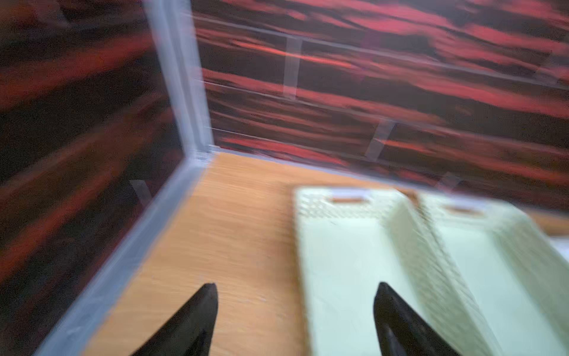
deeper of the spot at pixel (356,173) and the spot at pixel (203,313) ... The spot at pixel (356,173)
greater camera distance (the spot at pixel (231,290), the spot at pixel (522,273)) ... The spot at pixel (522,273)
range the spot at pixel (356,173) to the spot at pixel (203,313) ... 53.3 centimetres
the spot at pixel (390,234) vs the spot at pixel (316,286) nearer ... The spot at pixel (316,286)
camera range to the spot at pixel (216,111) ... 50.1 centimetres
Euclidean distance the spot at pixel (231,290) to the spot at pixel (316,286) ... 13.5 centimetres
the spot at pixel (216,111) to the spot at pixel (522,273) straight line ... 71.4 centimetres
